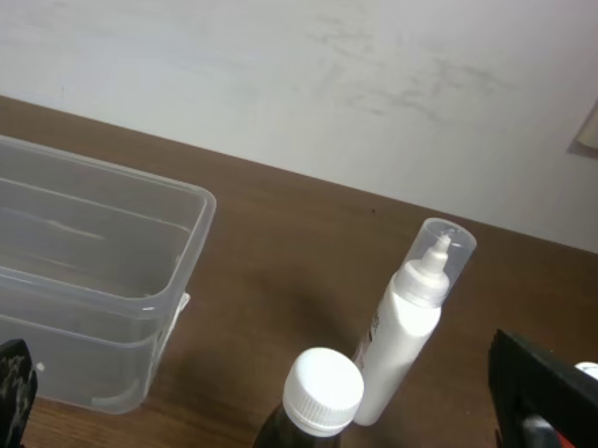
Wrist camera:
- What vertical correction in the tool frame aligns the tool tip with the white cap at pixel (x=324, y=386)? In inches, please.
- Down by 2.4 in
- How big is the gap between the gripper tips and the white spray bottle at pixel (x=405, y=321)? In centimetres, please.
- 17.4 cm
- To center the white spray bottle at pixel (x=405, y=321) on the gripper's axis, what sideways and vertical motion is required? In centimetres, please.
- Right by 8.8 cm, down by 8.8 cm
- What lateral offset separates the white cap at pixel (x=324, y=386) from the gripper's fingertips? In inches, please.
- Right by 1.2 in
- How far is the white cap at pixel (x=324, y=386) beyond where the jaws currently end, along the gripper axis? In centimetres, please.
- 5.1 cm
